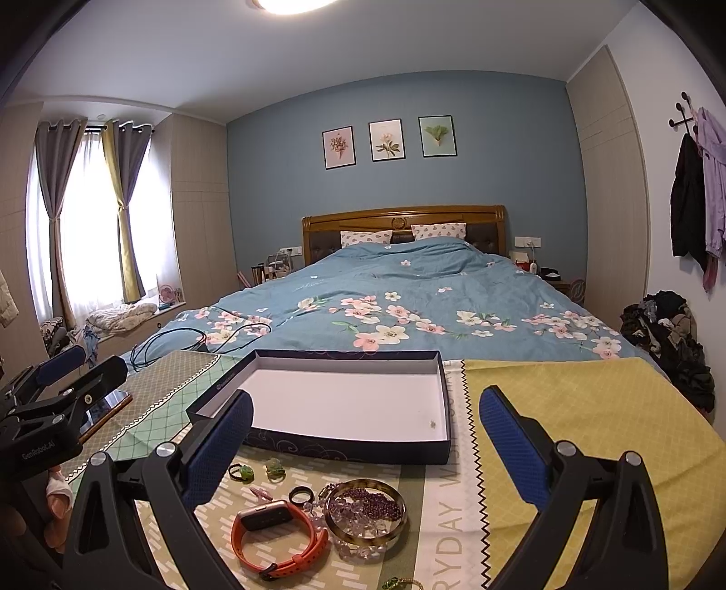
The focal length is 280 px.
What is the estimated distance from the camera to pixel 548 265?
81.61 inches

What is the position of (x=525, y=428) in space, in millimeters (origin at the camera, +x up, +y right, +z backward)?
(-37, 52, -74)

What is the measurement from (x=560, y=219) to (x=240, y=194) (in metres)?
3.197

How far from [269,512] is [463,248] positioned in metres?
1.997

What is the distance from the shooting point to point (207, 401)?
0.311 meters

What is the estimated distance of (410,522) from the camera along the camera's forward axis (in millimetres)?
169

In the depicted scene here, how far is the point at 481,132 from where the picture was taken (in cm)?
187.2

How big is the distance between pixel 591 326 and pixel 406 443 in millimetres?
795

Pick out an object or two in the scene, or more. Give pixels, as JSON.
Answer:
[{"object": "gold bangle", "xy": [365, 515]}, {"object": "phone", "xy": [107, 405]}, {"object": "black ring", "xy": [300, 495]}, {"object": "orange smartwatch band", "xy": [276, 540]}]

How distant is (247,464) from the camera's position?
23.6 centimetres

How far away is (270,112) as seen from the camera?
2.250 metres

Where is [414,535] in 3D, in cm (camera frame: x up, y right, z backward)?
(-16.4, 3.7, -15.7)

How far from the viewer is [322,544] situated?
0.491 ft

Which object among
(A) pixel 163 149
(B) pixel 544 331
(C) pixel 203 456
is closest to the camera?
(C) pixel 203 456

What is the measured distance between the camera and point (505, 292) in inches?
42.62

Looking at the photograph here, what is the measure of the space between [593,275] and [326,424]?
2615 mm

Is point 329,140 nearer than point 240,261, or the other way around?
point 329,140

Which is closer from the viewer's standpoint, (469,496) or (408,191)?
(469,496)
